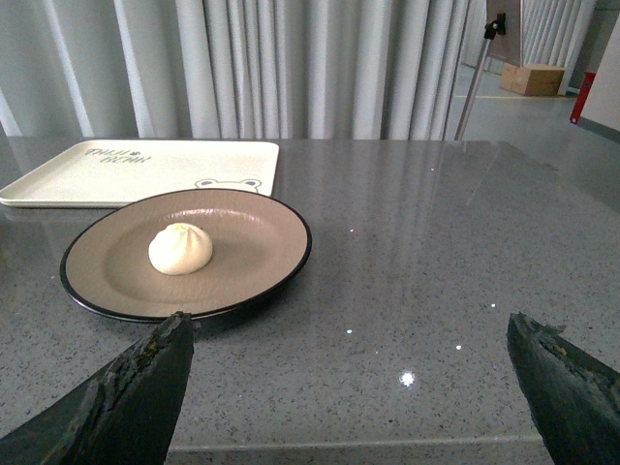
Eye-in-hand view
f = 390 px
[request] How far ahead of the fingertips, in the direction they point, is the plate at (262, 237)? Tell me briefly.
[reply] Around 11.0 inches forward.
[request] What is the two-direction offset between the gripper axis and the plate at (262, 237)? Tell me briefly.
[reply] Go 2.4 inches to the left and 5.4 inches down.
